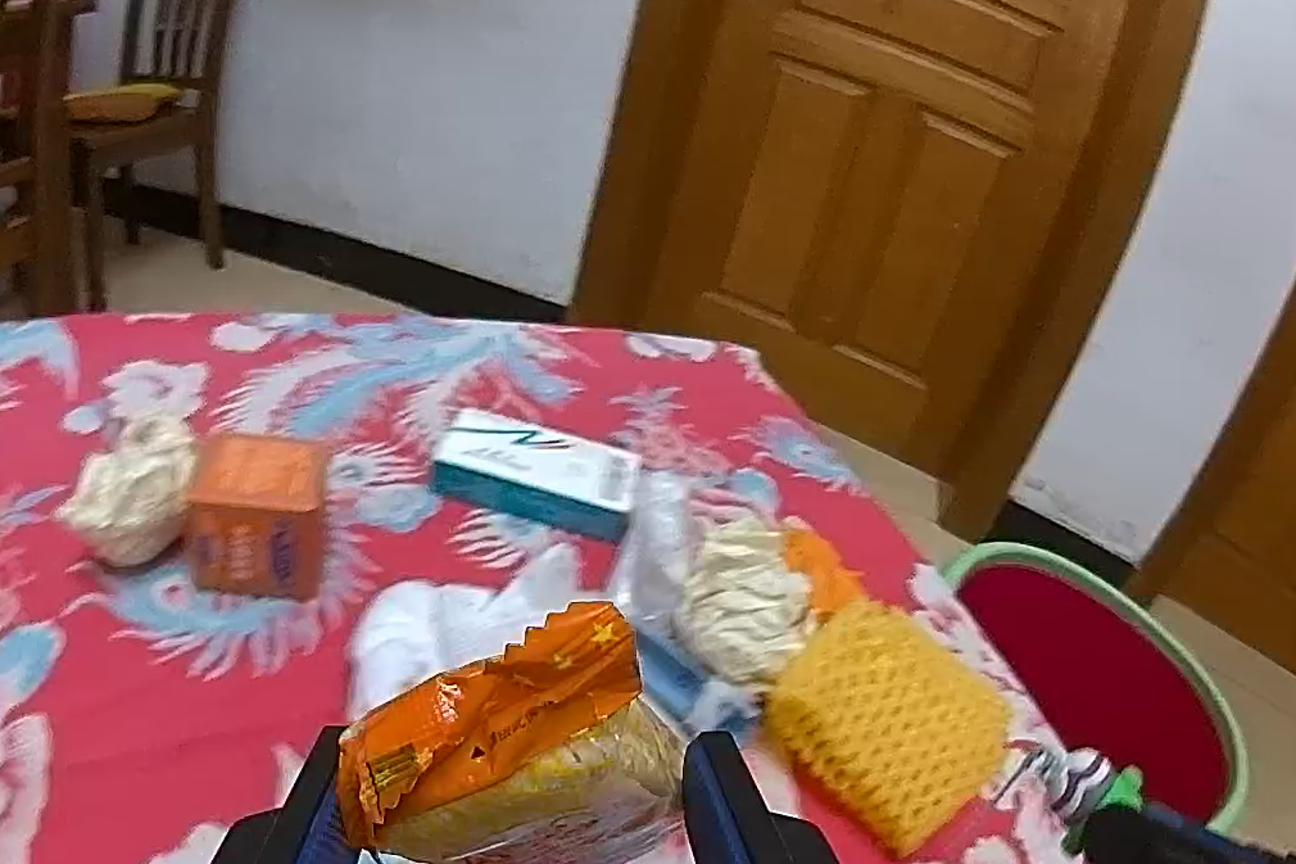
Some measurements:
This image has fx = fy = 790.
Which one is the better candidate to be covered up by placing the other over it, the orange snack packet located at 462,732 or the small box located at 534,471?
the orange snack packet
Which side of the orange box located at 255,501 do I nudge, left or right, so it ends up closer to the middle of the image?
left
